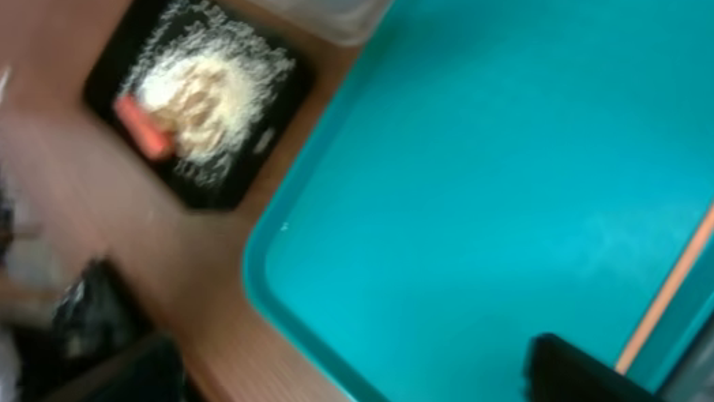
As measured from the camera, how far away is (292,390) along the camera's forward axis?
1.224 feet

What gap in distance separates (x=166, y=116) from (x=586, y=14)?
1.351 feet

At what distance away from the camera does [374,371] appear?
1.130 feet

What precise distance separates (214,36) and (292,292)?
0.296m

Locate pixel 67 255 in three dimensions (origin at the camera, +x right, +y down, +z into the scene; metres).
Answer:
(-0.355, 0.067, 0.536)

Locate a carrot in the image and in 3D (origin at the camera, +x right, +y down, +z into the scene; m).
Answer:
[139,124], at (-0.241, -0.085, 0.484)

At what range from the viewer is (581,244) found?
296mm

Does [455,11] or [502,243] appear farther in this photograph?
[455,11]

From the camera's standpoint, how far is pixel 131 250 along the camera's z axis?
48.9 cm

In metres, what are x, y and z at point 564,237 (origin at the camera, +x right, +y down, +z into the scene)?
(0.141, 0.025, 0.300)

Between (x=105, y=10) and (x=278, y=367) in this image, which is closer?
(x=278, y=367)

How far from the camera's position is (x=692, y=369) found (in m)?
0.238

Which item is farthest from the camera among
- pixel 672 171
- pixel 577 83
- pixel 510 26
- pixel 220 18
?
pixel 220 18

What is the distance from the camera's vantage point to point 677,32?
0.959ft

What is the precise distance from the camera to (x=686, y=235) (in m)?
0.271

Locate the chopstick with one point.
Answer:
(702,233)

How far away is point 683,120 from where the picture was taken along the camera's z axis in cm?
28.2

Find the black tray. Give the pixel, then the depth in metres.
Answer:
[112, 59], 0.526 metres

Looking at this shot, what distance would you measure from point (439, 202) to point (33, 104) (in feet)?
2.058

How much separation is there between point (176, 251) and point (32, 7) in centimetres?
51.3
